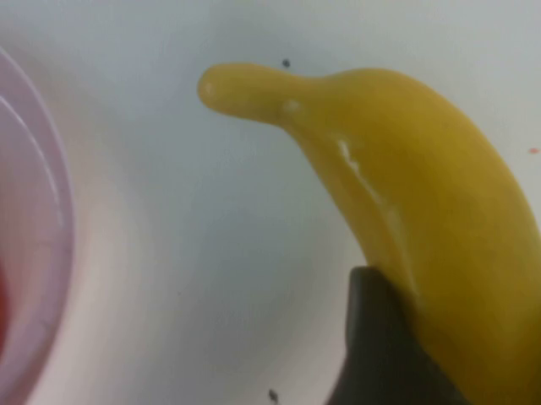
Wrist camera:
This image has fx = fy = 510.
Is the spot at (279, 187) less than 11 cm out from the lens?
No
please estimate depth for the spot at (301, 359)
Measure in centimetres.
18.7
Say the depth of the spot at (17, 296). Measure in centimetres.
19.4
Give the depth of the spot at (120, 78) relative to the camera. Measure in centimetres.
21.2
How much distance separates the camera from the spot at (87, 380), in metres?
0.187
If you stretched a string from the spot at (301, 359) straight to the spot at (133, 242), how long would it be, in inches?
3.0
